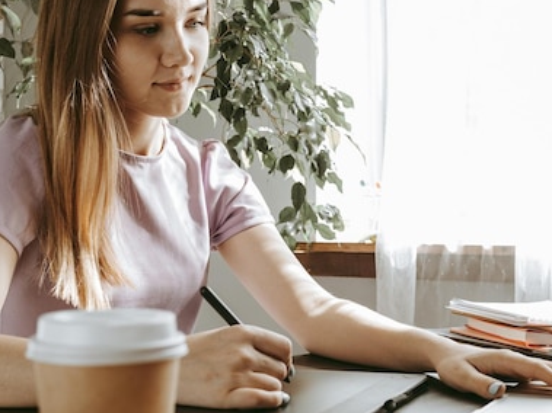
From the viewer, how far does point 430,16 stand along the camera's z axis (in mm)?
2449

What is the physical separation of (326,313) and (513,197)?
44.4 inches

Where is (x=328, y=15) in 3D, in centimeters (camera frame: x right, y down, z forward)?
(16, -58, 280)

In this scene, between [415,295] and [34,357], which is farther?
[415,295]

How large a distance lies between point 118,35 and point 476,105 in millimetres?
1222

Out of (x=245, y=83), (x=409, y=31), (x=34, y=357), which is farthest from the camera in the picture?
(x=409, y=31)

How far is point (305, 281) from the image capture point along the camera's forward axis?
4.78ft

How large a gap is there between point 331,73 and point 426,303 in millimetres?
775

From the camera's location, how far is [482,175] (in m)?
2.39

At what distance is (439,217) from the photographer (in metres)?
2.45

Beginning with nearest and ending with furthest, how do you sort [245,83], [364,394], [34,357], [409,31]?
[34,357]
[364,394]
[245,83]
[409,31]

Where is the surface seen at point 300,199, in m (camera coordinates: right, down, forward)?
(0.06, -0.02, 2.13)

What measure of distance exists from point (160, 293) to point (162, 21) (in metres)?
0.42

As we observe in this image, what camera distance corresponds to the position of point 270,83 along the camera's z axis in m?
2.08

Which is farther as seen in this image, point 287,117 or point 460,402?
point 287,117

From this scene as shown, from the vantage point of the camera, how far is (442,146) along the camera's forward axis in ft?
8.01

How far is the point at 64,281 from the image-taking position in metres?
1.29

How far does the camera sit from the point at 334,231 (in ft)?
7.73

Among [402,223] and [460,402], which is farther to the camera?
[402,223]

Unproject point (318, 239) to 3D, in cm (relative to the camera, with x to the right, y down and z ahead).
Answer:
(12, 10, 270)

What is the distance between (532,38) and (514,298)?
0.66 m

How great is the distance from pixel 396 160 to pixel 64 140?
4.26ft

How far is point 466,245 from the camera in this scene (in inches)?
94.9
